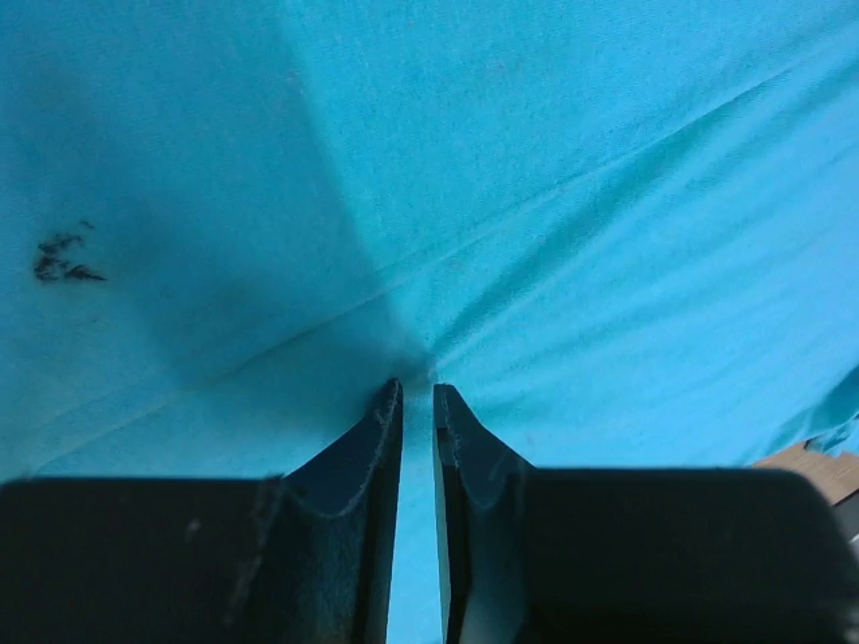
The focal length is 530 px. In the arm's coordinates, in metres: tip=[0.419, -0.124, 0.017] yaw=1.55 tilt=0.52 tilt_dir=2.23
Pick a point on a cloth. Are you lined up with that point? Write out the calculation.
Cloth: at (571, 211)
Where the gripper would land: (411, 378)
Gap right in the image ~ 0.051 m
Gap up in the image ~ 0.043 m
Image right, in the arm's axes = (cos(yaw), sin(yaw)) = (cos(1.55), sin(1.55)) = (0.021, 1.000)
Image up, in the arm's axes = (-sin(yaw), cos(yaw)) = (-1.000, 0.021)
Move = gap right * image right + gap up * image up = 0.051 * (0.021, 1.000) + 0.043 * (-1.000, 0.021) = (-0.042, 0.052) m
Target = tip + move = (0.419, -0.124) + (-0.042, 0.052) = (0.377, -0.072) m
Length of the move = sqrt((-0.042)**2 + 0.052**2) = 0.067 m
Lined up (within 0.02 m)? 0.067 >= 0.02, so no
